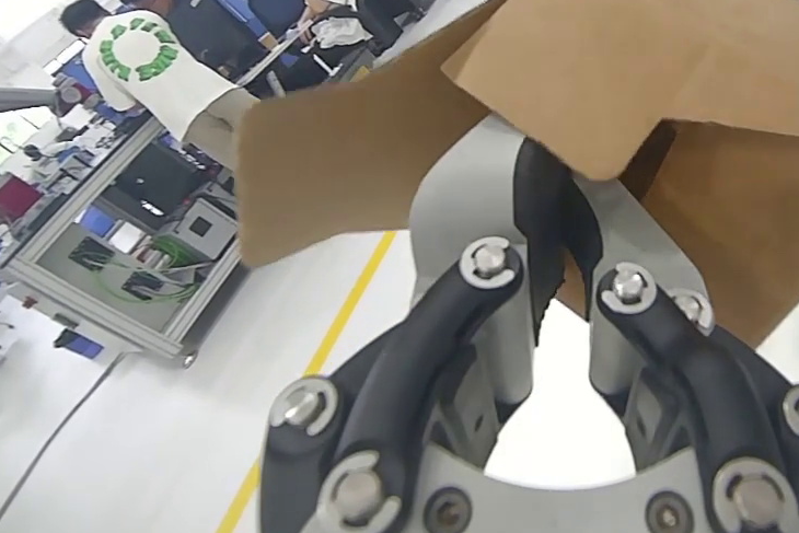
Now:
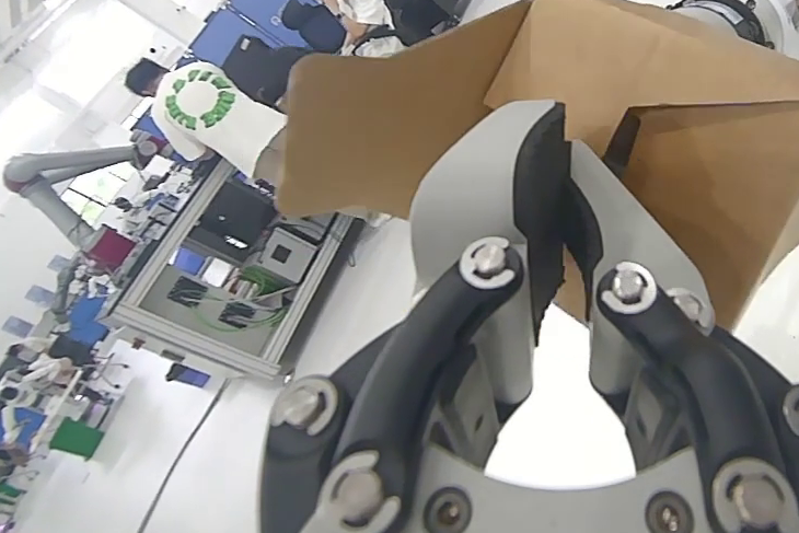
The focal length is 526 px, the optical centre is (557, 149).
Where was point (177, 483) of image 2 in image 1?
[53, 459]
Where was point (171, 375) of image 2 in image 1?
[60, 342]
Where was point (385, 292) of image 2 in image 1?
[311, 280]
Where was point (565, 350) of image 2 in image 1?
hidden
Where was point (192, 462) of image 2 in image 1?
[71, 438]
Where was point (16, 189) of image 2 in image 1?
out of view
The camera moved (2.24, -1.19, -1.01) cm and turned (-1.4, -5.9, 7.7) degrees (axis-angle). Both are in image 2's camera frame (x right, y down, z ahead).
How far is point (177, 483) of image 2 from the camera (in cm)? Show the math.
In image 1: (53, 459)
Lens distortion: too large to triangulate
Depth by eye ≈ 297.7 cm
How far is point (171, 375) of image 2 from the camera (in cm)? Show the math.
In image 1: (60, 342)
Lens distortion: too large to triangulate
Depth by eye ≈ 351.7 cm
